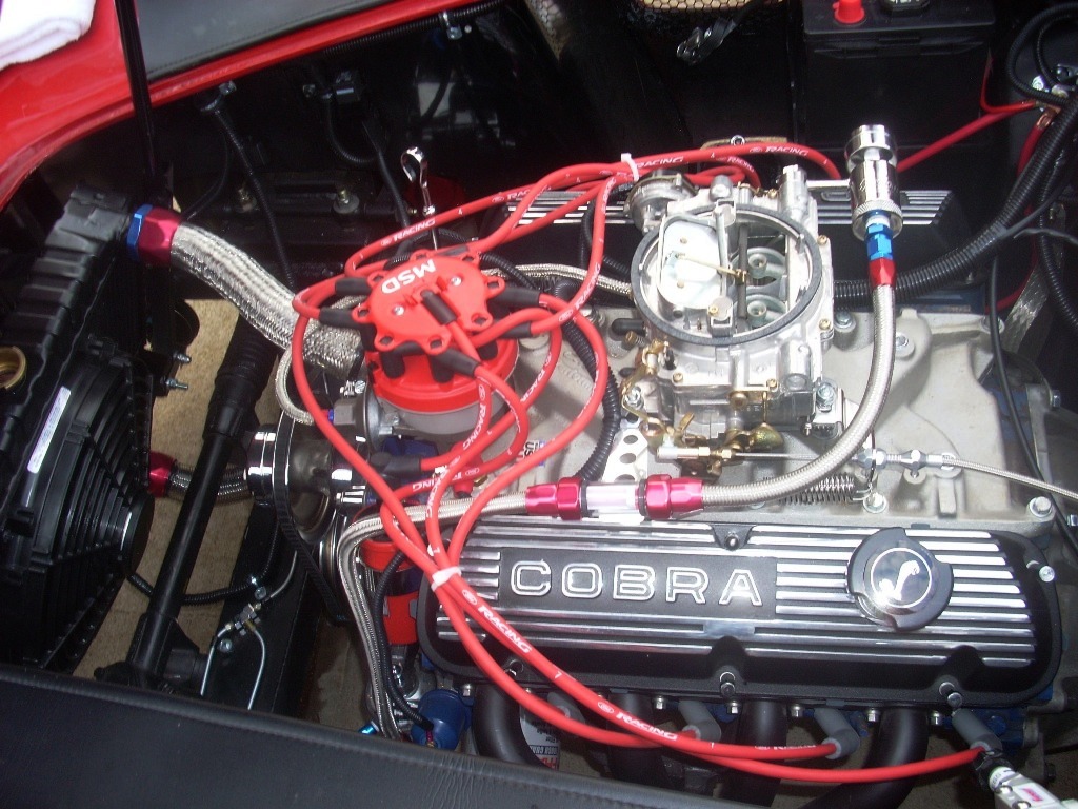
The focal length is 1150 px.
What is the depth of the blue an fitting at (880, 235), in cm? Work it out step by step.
Edge pixels: (878, 214), (878, 259)
Real span ≈ 3.5 cm
Span in pixels = 259 - 214 = 45 px
Distance from the camera = focal length * real span / span in pixels = 1150 * 3.5 / 45 = 89.4 cm
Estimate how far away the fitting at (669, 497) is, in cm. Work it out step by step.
Edge pixels: (641, 497), (703, 497)
Real span ≈ 4.5 cm
Span in pixels = 703 - 641 = 62 px
Distance from the camera = focal length * real span / span in pixels = 1150 * 4.5 / 62 = 83.5 cm
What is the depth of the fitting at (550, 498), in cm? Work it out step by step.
Edge pixels: (524, 498), (583, 498)
Real span ≈ 4.4 cm
Span in pixels = 583 - 524 = 59 px
Distance from the camera = focal length * real span / span in pixels = 1150 * 4.4 / 59 = 85.8 cm
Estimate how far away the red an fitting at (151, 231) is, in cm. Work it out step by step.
Edge pixels: (160, 207), (145, 261)
Real span ≈ 5.4 cm
Span in pixels = sqrt((160 - 145)^2 + (261 - 207)^2) = 56 px
Distance from the camera = focal length * real span / span in pixels = 1150 * 5.4 / 56 = 110.9 cm
